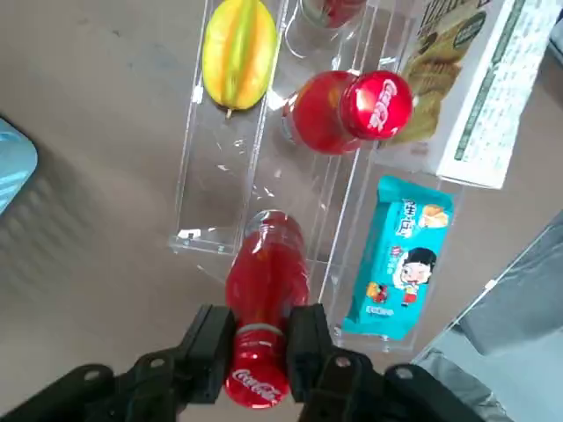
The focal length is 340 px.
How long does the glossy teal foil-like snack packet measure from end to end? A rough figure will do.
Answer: 12 cm
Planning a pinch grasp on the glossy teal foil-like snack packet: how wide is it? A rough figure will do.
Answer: 5 cm
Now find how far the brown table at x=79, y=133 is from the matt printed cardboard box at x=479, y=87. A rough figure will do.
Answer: 38 cm
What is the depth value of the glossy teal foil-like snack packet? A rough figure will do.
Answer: 24 cm
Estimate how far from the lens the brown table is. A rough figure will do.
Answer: 37 cm
